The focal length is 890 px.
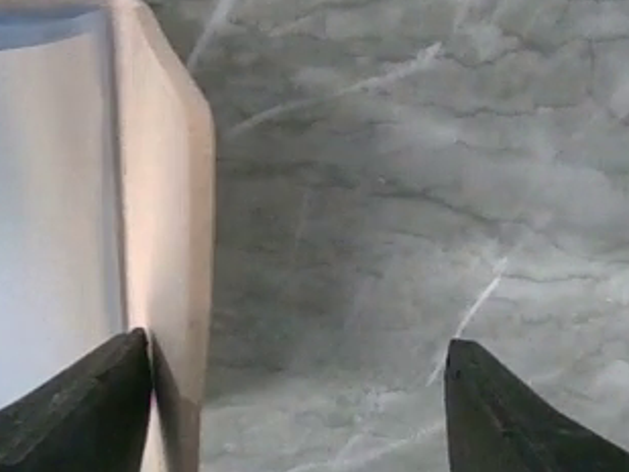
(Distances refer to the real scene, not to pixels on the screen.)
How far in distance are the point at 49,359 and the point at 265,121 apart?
6.3cm

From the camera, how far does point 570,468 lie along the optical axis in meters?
0.087

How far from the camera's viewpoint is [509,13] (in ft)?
0.527

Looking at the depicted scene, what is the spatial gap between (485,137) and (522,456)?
9.2 centimetres

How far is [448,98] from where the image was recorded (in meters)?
0.169

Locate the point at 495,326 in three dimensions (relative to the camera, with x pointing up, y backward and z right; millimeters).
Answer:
(-19, -189, 39)

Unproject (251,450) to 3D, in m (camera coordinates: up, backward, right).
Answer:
(-0.052, -0.215, -0.015)

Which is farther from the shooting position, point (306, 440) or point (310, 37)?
point (306, 440)

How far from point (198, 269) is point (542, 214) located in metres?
0.076

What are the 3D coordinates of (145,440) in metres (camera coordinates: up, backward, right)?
(-0.034, -0.147, -0.028)

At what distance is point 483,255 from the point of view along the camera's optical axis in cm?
18.3

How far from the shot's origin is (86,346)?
0.175m

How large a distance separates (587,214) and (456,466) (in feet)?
0.214

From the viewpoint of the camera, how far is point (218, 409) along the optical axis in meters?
0.211

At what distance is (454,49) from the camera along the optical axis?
6.49 inches

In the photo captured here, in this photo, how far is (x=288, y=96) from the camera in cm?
17.4

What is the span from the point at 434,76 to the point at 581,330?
0.209 feet

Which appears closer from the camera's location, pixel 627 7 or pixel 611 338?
pixel 627 7

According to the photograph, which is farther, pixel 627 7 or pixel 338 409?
pixel 338 409

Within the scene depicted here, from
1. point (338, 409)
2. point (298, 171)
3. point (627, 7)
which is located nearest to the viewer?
point (627, 7)

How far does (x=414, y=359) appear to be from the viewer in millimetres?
196

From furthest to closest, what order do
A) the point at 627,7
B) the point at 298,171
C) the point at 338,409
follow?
the point at 338,409, the point at 298,171, the point at 627,7
